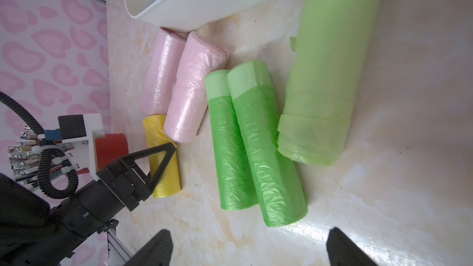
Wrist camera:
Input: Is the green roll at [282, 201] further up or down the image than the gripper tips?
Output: up
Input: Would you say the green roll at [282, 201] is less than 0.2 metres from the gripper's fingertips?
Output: yes
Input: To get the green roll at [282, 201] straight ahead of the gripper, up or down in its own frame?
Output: down
